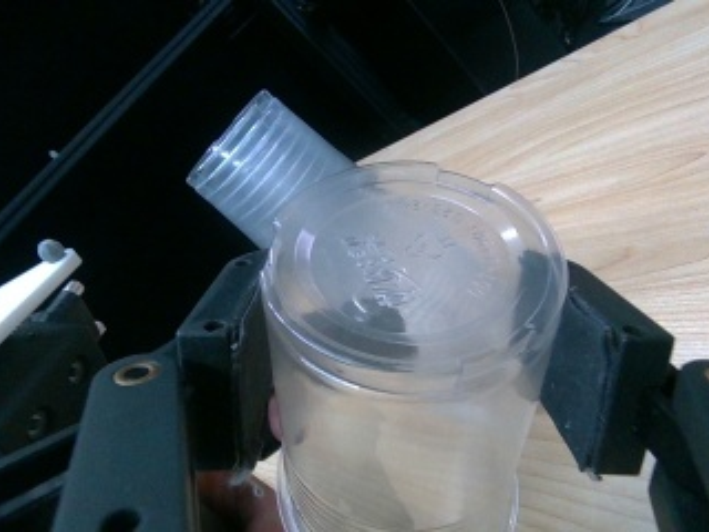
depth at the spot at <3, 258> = 1017 millimetres
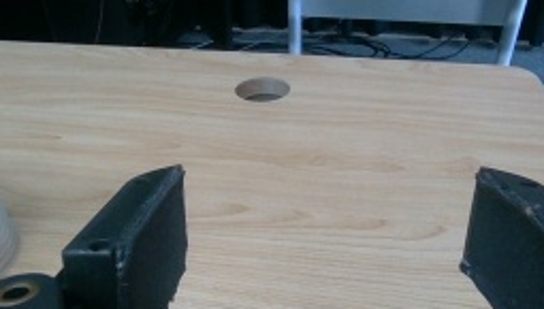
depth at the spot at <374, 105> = 394 millimetres
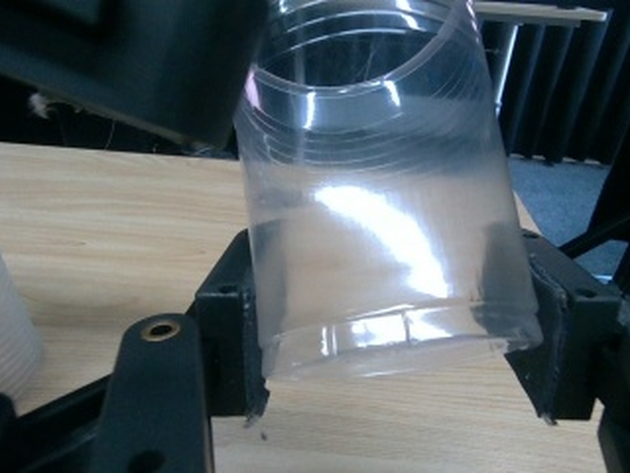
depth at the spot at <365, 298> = 68 millimetres
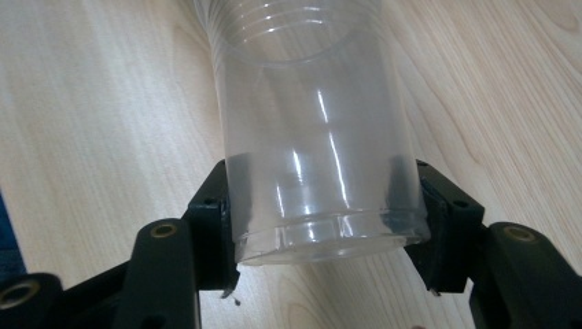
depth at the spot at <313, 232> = 66 millimetres
